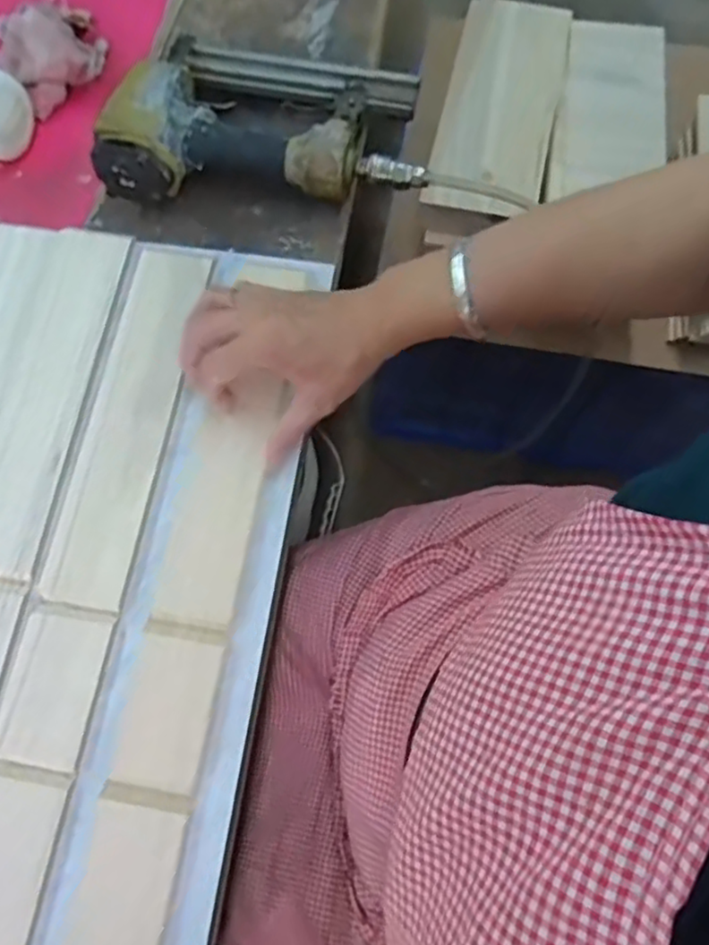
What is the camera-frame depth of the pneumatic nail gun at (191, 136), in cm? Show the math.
Opposite edges: (129, 71), (408, 118)
Real span across the view ≈ 23.0 cm
Span in the image = √((408 − 129)² + (118 − 71)²) = 283 px
Focal length ≈ 670 px
Distance = focal length × real span / span in the image = 670 × 23.0 / 283 = 54.5 cm
